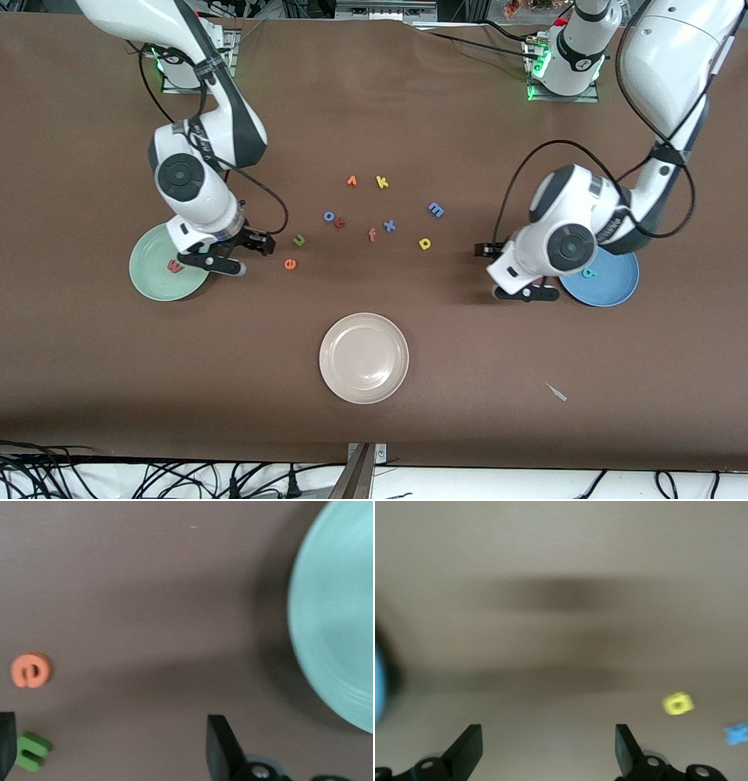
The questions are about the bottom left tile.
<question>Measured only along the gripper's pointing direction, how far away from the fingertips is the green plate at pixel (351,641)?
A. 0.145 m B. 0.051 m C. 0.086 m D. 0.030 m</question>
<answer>C</answer>
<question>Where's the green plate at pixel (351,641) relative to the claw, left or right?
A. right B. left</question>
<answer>A</answer>
